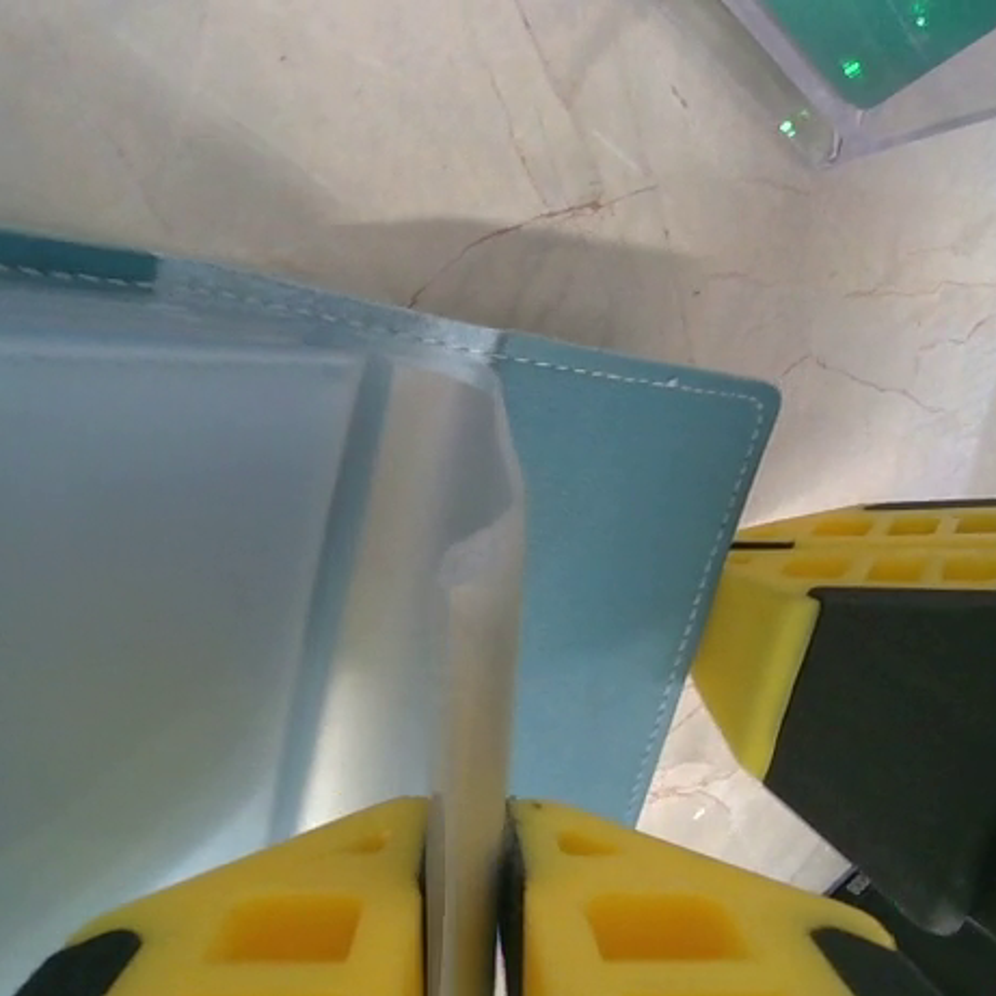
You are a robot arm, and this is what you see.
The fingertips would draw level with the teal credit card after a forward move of 8.7 cm.
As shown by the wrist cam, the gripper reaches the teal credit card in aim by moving up.
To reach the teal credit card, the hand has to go right.
